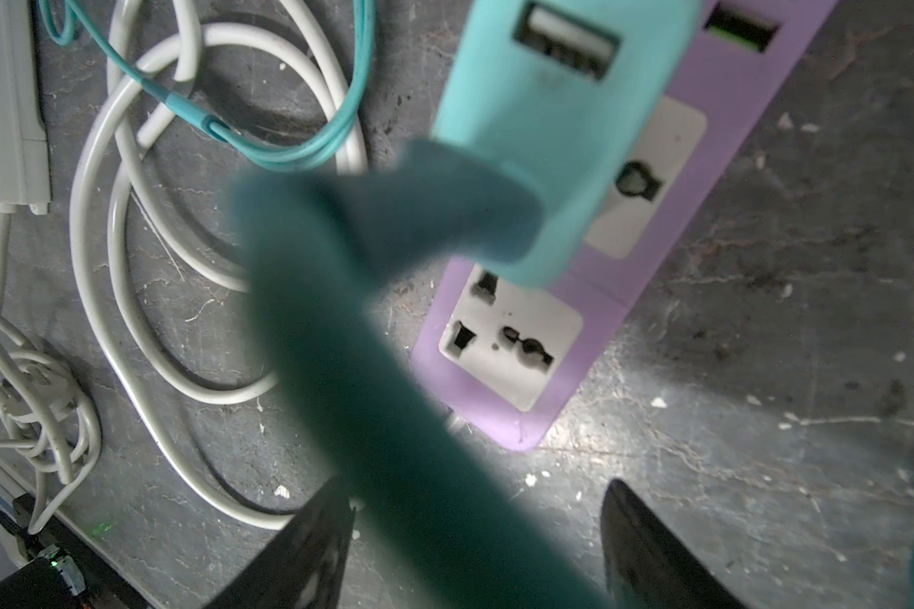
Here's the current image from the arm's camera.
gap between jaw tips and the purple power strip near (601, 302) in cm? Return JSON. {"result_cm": 5.8}
